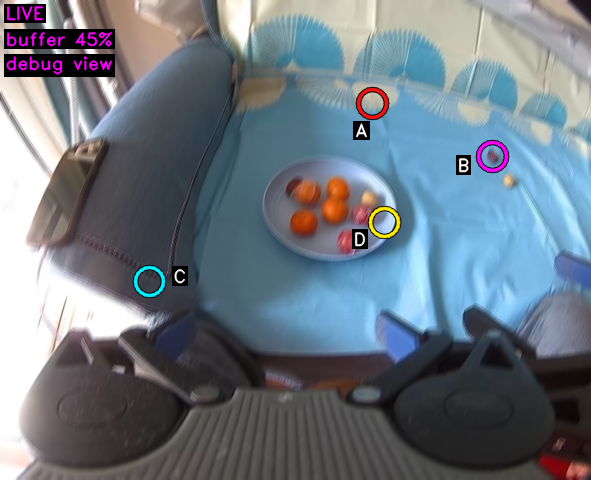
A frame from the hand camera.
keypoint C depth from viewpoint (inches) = 10.7
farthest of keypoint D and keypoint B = keypoint B
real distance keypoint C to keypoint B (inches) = 27.0
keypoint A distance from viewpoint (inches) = 23.1
